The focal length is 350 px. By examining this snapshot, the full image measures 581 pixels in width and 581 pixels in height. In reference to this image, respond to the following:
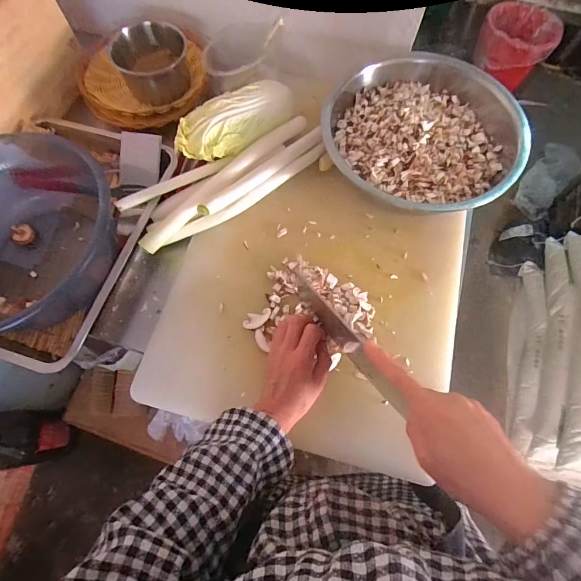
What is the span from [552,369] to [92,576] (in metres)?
1.300

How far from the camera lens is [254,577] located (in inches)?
9.14

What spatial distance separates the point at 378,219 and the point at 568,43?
7.483 ft

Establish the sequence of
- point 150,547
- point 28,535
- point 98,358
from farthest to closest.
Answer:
point 28,535 > point 98,358 > point 150,547

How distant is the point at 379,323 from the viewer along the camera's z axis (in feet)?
1.681

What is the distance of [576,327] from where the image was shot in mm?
1069

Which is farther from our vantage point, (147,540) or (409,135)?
(409,135)

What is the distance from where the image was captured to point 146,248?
1.719ft

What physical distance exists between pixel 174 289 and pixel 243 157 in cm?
23.9

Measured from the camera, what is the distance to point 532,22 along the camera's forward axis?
1727 mm

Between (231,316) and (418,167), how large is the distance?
35.4cm

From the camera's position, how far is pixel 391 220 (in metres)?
0.576

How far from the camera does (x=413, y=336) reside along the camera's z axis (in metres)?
0.505

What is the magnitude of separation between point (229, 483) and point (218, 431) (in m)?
0.075

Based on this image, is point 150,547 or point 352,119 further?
point 352,119

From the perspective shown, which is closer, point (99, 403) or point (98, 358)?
point (98, 358)

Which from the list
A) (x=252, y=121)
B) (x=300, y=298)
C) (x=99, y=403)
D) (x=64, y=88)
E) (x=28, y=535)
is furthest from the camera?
(x=28, y=535)

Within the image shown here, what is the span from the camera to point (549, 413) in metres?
1.075

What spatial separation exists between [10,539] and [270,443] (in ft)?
4.125

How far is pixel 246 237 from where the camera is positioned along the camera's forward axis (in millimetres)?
566

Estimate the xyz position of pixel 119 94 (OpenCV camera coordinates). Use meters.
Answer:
(-0.322, -0.369, 0.665)

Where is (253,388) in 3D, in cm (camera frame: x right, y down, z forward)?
(-5.0, 13.3, 47.9)

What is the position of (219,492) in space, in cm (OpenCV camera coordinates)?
(-6.8, 19.2, 33.7)
